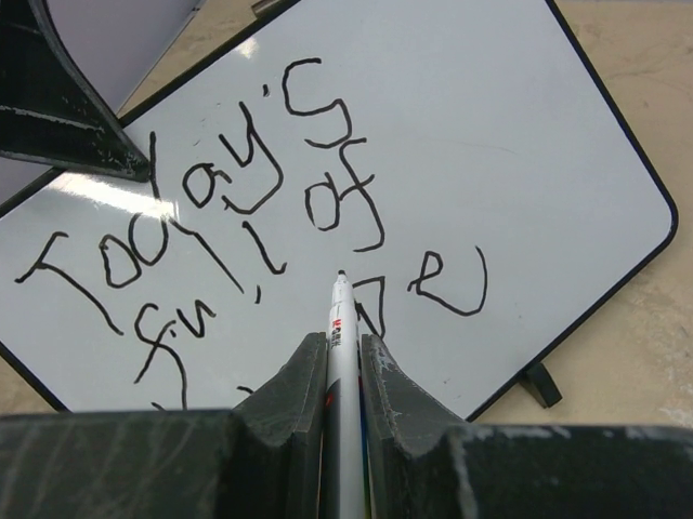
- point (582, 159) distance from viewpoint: 33cm
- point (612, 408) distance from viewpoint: 33cm
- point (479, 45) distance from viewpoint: 31cm
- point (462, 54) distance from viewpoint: 31cm
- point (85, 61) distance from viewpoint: 71cm
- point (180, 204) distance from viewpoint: 29cm
